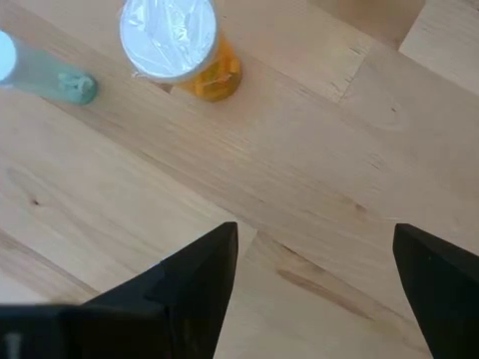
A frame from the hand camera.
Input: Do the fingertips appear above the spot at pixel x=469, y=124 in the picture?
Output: no
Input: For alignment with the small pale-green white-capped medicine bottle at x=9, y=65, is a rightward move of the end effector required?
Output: no
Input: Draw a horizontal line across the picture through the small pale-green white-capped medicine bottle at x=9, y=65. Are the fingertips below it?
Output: yes
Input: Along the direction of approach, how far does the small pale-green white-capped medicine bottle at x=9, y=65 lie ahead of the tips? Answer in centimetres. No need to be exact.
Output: 7
